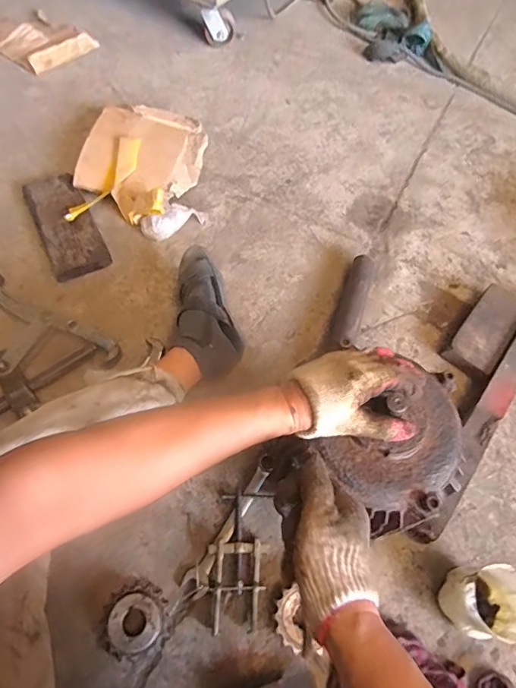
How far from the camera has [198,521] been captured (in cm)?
73.2

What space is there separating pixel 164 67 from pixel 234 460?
1.264 meters

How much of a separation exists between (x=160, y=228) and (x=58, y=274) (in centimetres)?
24.5

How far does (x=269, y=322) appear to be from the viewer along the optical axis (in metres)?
0.942

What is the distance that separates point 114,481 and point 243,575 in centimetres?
42.2

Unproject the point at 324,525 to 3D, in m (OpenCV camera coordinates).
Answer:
(0.055, 0.150, 0.366)

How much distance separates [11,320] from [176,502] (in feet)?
1.648

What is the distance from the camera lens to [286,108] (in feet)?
4.321

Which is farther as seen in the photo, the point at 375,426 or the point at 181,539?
the point at 181,539

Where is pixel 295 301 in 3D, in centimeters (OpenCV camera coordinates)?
(8.2, -9.2, 96.8)

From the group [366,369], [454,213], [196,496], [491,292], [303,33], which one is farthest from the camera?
[303,33]

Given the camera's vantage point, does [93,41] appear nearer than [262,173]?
No

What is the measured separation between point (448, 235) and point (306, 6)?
1172mm

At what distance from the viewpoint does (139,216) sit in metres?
1.016

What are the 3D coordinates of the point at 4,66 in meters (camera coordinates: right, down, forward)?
(-0.766, -0.837, 1.337)

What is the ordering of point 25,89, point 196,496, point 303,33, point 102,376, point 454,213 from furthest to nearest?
point 303,33 → point 25,89 → point 454,213 → point 196,496 → point 102,376

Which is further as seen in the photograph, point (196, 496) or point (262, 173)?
point (262, 173)

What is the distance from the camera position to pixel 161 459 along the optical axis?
1.246 ft

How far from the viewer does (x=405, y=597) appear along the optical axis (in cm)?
70.7

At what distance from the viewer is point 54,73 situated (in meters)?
1.355

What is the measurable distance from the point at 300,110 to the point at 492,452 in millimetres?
1066

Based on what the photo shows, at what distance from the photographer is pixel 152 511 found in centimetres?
72.4

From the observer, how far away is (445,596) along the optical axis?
66.2 cm
